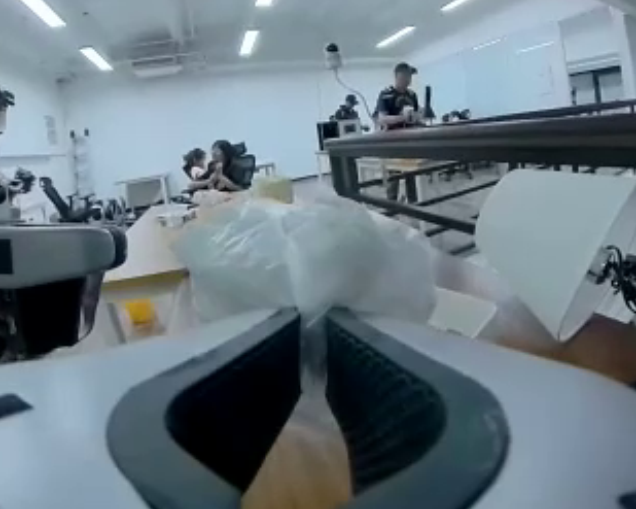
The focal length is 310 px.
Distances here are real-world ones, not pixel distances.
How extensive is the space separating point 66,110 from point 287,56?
4412 millimetres

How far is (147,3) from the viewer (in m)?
2.92

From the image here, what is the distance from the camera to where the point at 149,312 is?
202.1 cm

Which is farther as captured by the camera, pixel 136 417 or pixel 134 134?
pixel 134 134

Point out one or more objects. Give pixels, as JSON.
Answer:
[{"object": "packet", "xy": [305, 250]}]

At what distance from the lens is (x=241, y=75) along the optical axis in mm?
4864

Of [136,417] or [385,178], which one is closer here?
[136,417]

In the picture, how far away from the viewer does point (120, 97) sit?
4.65 m

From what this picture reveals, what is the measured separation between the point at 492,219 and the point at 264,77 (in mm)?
5641

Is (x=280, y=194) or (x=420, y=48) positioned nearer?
(x=280, y=194)

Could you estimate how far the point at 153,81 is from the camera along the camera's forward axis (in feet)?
15.30

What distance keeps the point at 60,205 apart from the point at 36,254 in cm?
478.2

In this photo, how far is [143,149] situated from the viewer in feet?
16.35

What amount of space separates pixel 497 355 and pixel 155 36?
5.90m

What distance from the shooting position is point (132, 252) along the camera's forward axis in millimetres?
946

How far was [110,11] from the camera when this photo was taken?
2.88 metres

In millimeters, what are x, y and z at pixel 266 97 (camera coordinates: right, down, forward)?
(-942, -2753, 5016)

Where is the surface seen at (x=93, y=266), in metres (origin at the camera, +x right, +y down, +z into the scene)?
(-0.120, 0.013, 0.150)
